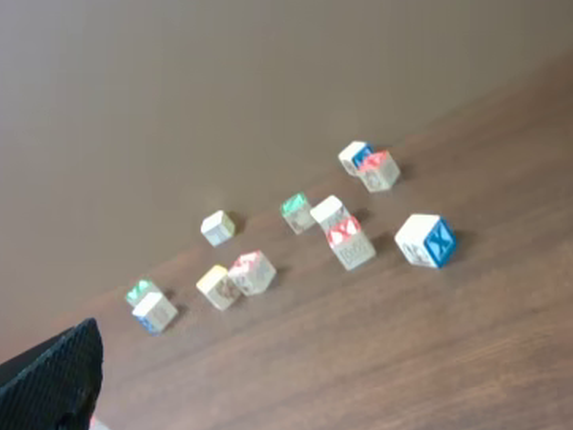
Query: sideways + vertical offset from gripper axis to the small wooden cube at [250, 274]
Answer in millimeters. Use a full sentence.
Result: It's 102 millimeters left and 243 millimeters down in the gripper's frame.
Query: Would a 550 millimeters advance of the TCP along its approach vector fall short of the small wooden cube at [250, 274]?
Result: No.
